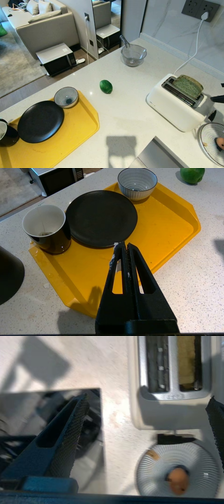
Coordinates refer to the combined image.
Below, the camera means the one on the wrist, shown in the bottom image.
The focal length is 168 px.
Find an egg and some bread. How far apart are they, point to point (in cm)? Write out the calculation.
Egg: at (178, 479), depth ~ 36.6 cm
Bread: at (186, 355), depth ~ 22.4 cm
Offset across the image ~ 22.7 cm
Depth offset = 36.6 - 22.4 = 14.2 cm
Total distance = sqrt(offset across the image**2 + depth offset**2) = sqrt(22.7**2 + 14.2**2) = 26.8 cm
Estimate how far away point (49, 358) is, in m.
0.414
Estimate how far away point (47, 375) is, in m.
0.419
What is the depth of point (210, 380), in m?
0.217
